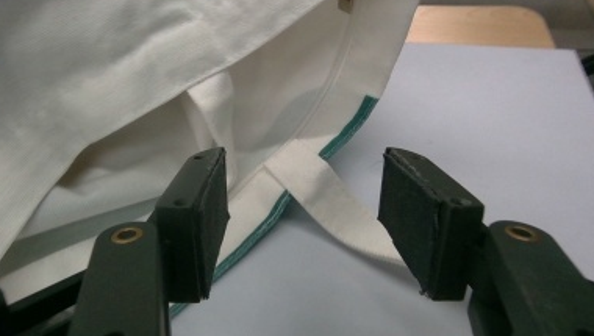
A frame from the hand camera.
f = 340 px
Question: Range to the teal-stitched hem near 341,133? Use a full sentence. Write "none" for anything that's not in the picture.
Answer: From the viewpoint of this photo, the teal-stitched hem near 341,133 is 7.0 inches away.

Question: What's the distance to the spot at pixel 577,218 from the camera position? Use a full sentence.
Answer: The spot at pixel 577,218 sits 6.5 inches from the camera.

